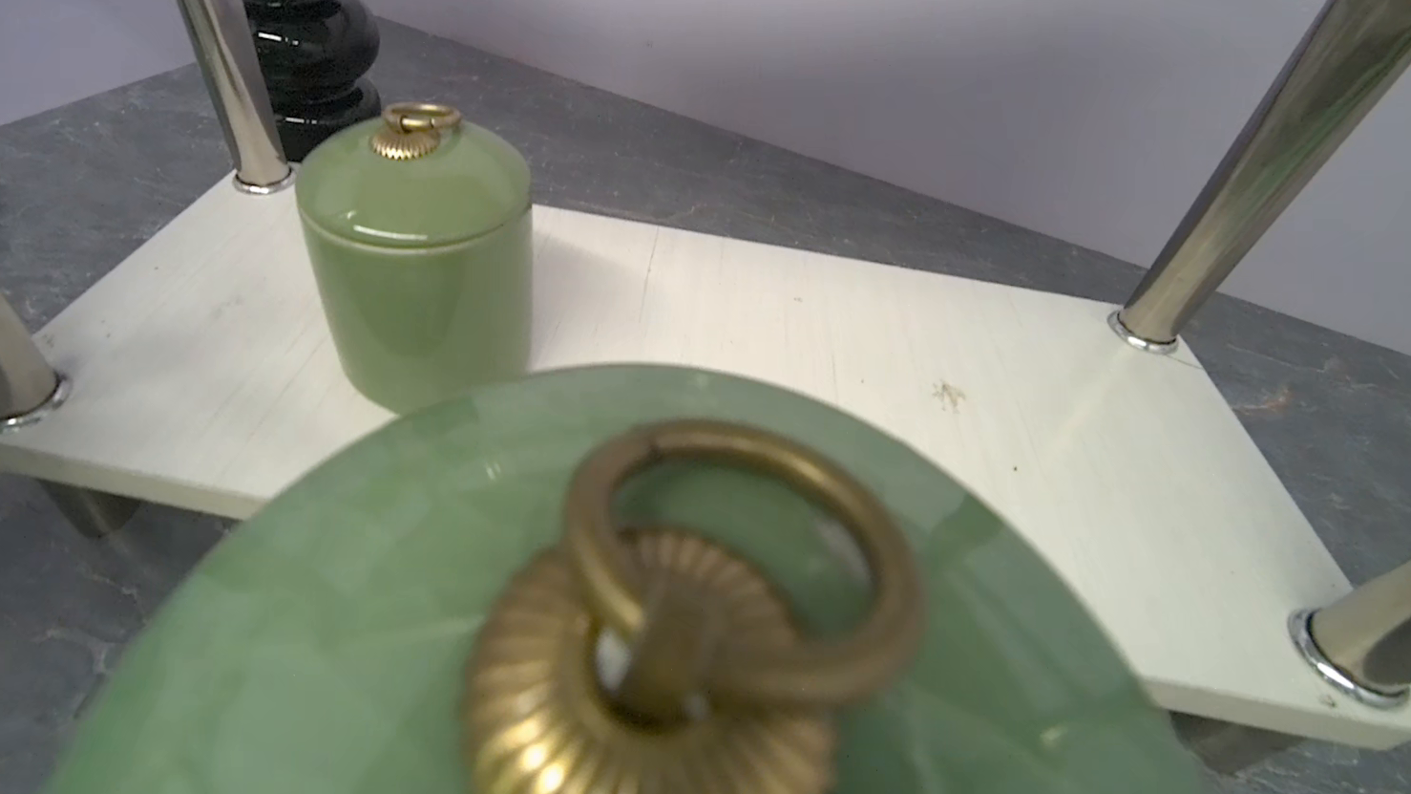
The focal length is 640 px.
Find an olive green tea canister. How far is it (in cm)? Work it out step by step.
Location: (415, 189)
Opposite edges: (317, 281), (530, 221)
Span in the image = sqrt((530 - 317)**2 + (281 - 221)**2) = 221 px
Physical span ~ 7.0 cm
Depth = focal length * physical span / span in the image = 640 * 7.0 / 221 = 20.3 cm
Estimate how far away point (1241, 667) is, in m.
0.205
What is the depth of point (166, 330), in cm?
26.2
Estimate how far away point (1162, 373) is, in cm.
30.6
